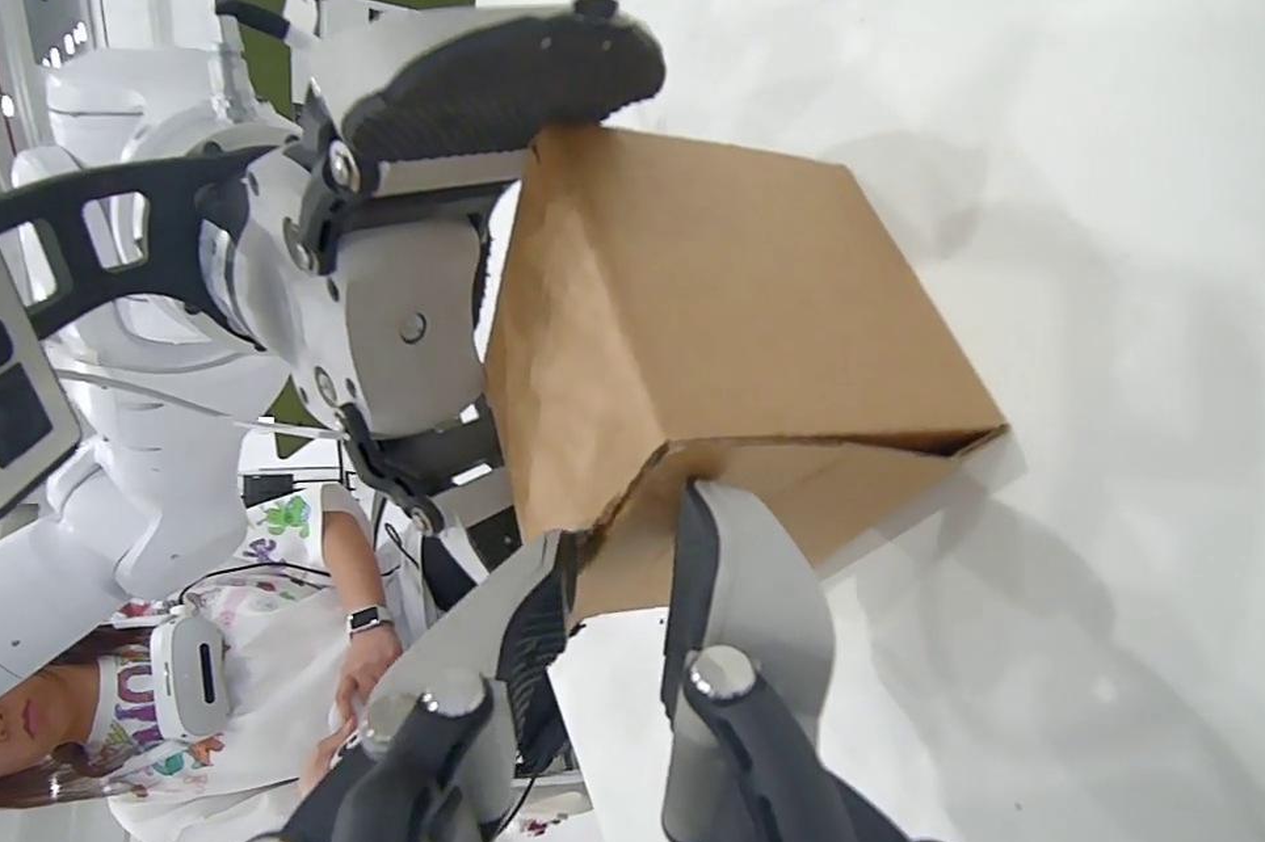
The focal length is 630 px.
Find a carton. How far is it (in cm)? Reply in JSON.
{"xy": [702, 308], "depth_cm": 11.7}
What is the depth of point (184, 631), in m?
0.737
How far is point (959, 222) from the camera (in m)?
0.133
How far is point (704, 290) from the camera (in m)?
0.119
